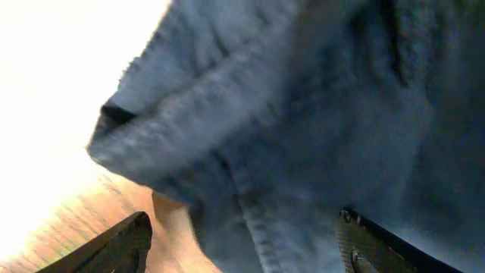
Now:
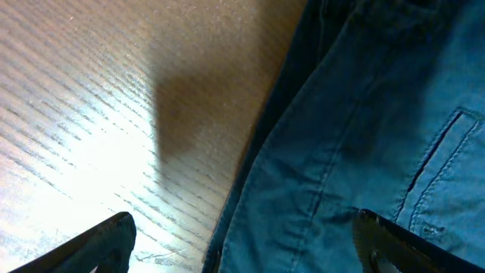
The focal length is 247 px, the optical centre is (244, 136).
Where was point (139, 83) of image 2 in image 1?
out of view
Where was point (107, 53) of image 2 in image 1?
out of view
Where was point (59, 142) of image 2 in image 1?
out of view
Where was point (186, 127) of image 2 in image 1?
out of view
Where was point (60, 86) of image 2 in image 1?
out of view
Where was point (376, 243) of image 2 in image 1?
on the gripper
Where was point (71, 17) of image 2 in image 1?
out of view
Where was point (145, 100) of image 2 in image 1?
out of view
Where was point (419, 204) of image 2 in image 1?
out of view
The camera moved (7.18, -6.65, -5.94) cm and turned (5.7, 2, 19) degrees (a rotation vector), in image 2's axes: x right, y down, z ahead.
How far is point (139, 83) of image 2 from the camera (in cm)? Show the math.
In image 1: out of view, so can't triangulate
Depth by eye ≈ 12.7 cm
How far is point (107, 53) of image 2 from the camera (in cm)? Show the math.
In image 1: out of view, so can't triangulate
Depth by eye ≈ 12.1 cm
